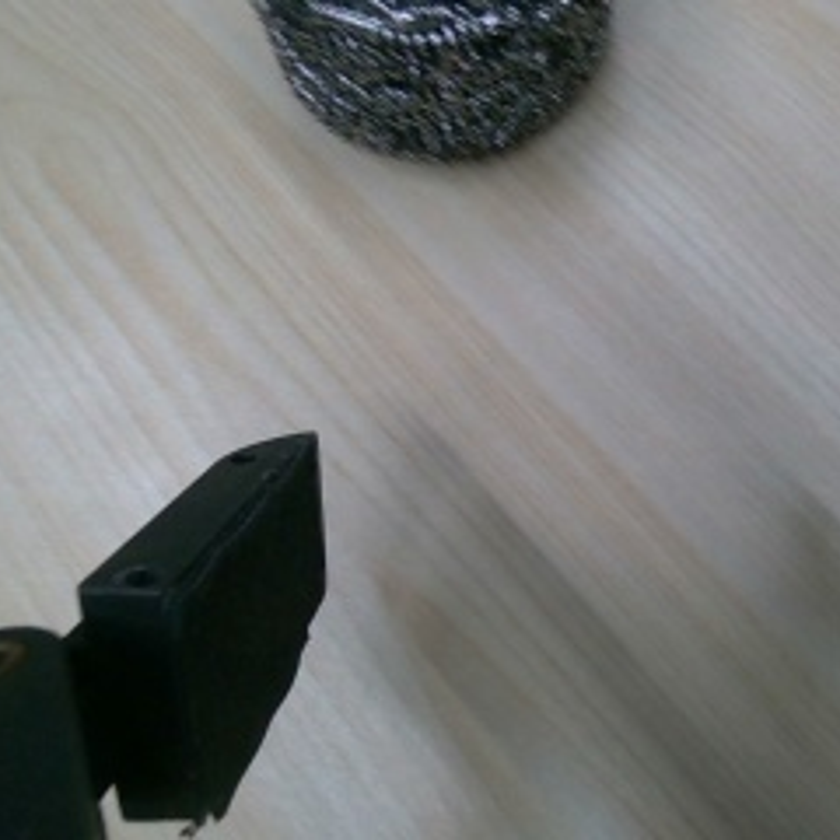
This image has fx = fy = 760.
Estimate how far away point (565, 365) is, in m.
0.124
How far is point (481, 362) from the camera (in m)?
0.125
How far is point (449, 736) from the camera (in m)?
0.114
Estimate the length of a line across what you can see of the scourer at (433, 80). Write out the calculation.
True size ≈ 5.1 cm
Edges: (285, 80), (589, 80)
Size in pixels = 589 − 285 = 304 px
